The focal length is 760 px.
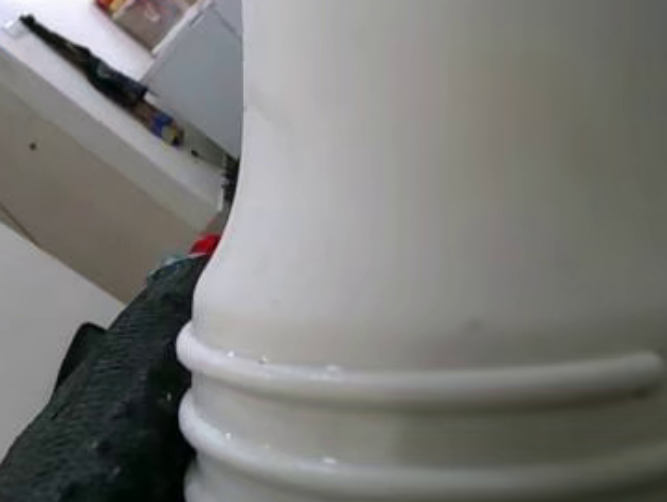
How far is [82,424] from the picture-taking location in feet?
0.206

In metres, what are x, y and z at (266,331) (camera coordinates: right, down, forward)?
(-0.005, 0.006, 0.059)

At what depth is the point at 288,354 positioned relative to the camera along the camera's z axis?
0.189ft

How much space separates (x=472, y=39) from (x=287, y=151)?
1.7cm

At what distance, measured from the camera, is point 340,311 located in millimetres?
56

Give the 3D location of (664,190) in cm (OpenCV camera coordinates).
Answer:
(2.6, -0.5, 5.7)

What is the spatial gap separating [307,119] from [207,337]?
2.0 cm

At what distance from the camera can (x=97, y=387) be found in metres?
0.066

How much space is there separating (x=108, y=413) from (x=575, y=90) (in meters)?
0.045

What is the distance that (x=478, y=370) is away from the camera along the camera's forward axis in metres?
0.054

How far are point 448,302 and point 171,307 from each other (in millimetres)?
30

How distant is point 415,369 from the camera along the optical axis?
0.054m

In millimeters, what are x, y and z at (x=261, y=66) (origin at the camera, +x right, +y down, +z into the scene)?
(-6, -15, 62)

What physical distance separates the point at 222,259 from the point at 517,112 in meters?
0.028

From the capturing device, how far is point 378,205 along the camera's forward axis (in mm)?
56

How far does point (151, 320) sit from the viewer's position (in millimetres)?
71

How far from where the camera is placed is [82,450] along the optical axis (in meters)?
0.061
